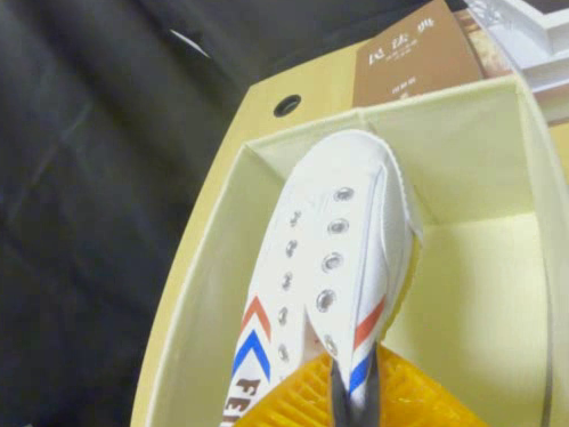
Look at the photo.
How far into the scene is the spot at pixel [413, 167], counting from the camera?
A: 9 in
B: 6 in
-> A: 9 in
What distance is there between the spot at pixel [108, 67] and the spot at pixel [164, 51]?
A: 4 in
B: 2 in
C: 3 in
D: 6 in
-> D: 6 in
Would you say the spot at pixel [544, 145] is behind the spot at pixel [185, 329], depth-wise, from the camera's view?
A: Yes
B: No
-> B: No
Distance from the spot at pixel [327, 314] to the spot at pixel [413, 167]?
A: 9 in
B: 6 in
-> B: 6 in
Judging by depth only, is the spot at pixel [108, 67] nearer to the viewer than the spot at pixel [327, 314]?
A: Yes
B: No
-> B: No
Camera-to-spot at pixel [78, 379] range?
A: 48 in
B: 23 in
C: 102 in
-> B: 23 in
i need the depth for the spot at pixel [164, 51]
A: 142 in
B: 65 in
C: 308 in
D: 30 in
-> D: 30 in
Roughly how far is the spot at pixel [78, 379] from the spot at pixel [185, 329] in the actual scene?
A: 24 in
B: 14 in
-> A: 24 in
